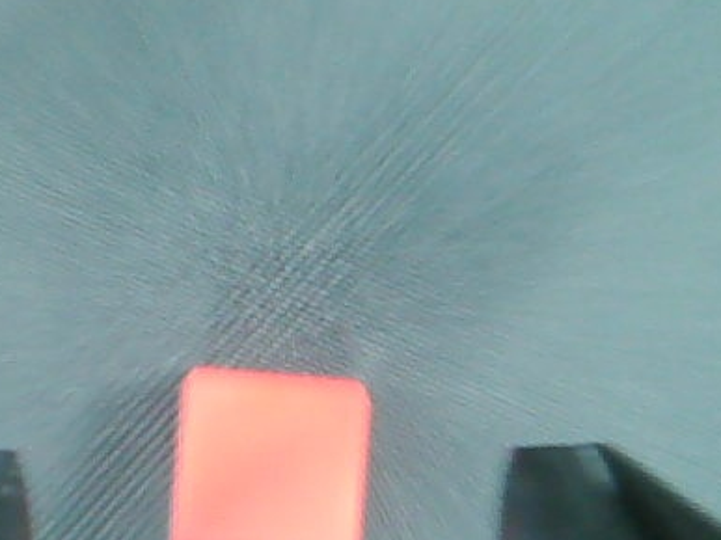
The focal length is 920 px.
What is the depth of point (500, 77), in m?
0.223
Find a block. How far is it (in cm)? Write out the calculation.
Pixel: (272, 477)
Edges: (174, 469), (367, 485)
Apparent span = √((367 − 174)² + (485 − 469)²) = 194 px
Real span ≈ 3.9 cm
Depth = focal length × real span ÷ apparent span = 920 × 3.9 ÷ 194 = 18.5 cm
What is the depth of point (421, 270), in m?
0.219
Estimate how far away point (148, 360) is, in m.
0.218
